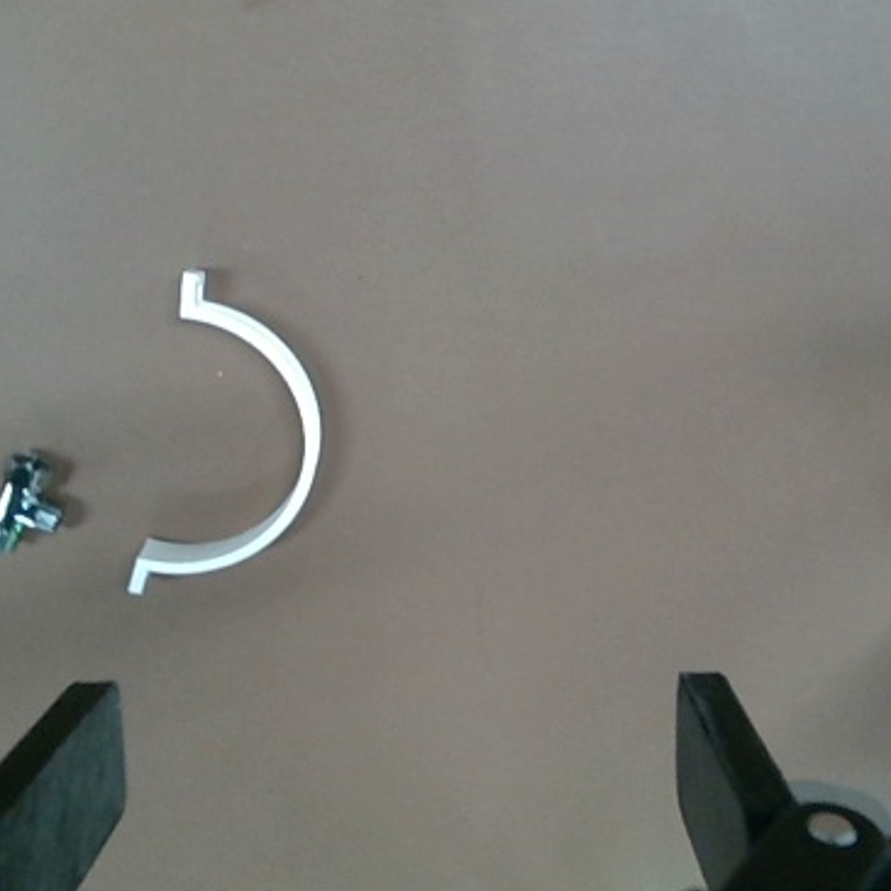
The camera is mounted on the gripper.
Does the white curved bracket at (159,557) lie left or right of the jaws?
left

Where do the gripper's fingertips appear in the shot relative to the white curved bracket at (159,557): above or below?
below

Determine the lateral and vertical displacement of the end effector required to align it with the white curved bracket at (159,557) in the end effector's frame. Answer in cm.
16.8 to the left and 9.7 down

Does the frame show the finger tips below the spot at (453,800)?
no

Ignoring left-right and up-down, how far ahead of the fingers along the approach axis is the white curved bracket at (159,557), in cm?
38.0

